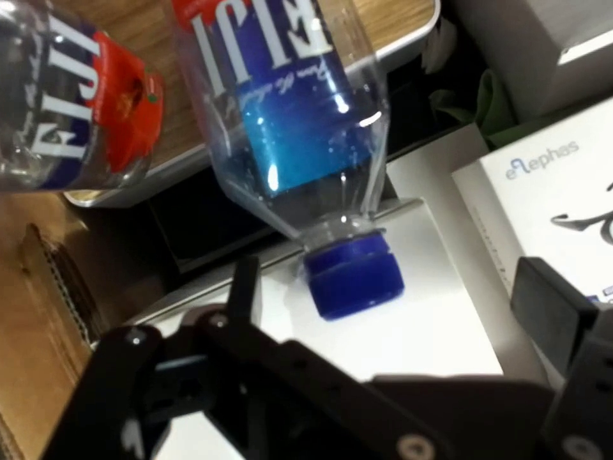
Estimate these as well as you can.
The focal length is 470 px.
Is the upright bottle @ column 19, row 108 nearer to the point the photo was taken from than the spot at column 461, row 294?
yes
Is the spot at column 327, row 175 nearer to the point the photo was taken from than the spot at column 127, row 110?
yes
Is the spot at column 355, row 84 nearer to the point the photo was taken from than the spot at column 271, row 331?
yes
